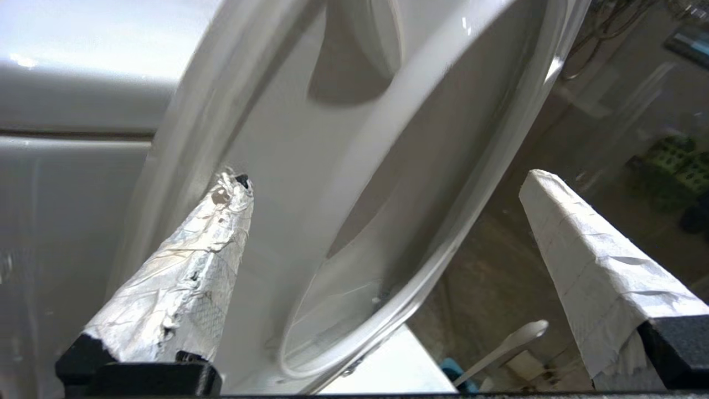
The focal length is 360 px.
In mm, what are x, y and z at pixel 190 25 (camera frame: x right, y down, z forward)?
(-101, -110, 215)

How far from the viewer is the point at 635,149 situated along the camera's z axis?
4.282 feet

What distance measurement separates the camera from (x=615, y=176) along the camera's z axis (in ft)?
4.462

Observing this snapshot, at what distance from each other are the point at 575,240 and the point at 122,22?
0.721 ft

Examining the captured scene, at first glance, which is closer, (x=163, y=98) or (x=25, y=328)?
(x=163, y=98)

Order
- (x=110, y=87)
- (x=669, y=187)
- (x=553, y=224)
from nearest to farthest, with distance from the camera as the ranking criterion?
(x=553, y=224), (x=110, y=87), (x=669, y=187)

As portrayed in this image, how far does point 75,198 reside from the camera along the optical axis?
0.149m

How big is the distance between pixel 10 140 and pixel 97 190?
0.034m

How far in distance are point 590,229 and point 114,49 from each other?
0.193 metres

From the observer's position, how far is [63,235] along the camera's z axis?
0.517 feet

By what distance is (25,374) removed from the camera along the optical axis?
20.7 cm

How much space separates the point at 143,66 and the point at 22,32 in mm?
40

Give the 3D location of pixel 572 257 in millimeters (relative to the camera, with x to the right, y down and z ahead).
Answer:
(58, 14, 97)

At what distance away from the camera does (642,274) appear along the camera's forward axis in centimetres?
8.2

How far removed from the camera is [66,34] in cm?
14.6

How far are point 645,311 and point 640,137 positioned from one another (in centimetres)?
157.8

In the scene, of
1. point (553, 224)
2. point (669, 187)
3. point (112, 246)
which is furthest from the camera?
point (669, 187)

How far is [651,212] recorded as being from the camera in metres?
1.332

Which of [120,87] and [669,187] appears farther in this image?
[669,187]

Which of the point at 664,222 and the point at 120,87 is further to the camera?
the point at 664,222

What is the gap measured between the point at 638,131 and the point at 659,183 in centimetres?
20.4

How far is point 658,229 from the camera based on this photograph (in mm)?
1332

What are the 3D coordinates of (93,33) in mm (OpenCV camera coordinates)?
(-116, -76, 156)
